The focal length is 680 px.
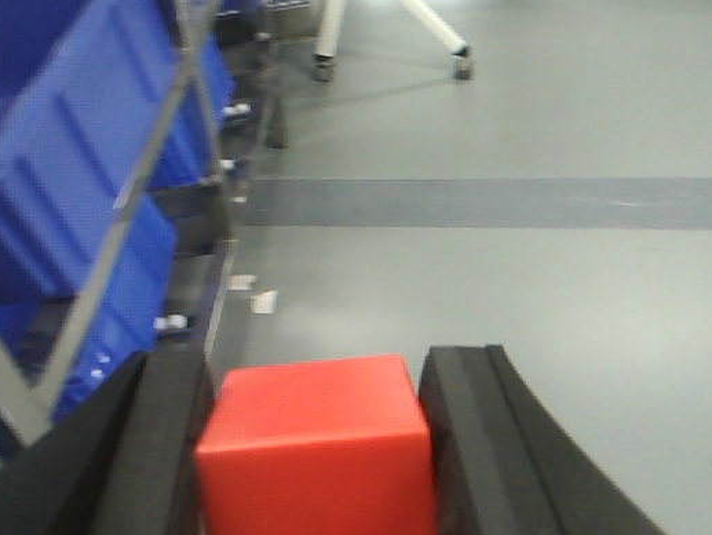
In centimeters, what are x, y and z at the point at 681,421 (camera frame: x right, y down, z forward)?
(58.0, 27.3, 128.5)

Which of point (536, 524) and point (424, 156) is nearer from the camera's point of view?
point (536, 524)

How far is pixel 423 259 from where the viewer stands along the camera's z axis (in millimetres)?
1570

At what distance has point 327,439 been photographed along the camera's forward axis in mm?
98

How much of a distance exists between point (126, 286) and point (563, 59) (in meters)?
1.633

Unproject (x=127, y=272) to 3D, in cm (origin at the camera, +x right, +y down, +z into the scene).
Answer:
(-36.0, 0.8, 105.9)

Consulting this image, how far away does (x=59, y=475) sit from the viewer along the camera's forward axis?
7.9 cm

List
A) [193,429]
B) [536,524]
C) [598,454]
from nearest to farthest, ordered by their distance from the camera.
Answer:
[536,524] < [193,429] < [598,454]

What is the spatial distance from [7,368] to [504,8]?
2.246 metres

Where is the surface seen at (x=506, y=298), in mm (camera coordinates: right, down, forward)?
(320, 65, 1487)

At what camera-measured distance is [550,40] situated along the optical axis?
2.227m

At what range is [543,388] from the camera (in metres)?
1.330

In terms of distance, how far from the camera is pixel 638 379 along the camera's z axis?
4.420 ft

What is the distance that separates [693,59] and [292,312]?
150.8 cm

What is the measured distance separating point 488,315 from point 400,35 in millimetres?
1226

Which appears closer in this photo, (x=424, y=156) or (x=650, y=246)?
(x=650, y=246)

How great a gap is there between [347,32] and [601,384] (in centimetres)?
151.1

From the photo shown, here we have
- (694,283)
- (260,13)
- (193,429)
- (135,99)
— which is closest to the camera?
(193,429)

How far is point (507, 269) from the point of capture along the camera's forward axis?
1544 mm

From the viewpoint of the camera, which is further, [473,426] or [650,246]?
[650,246]

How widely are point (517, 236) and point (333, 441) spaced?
1.564 m

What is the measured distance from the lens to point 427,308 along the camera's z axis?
1.473 m

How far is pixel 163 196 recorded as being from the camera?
4.326 feet
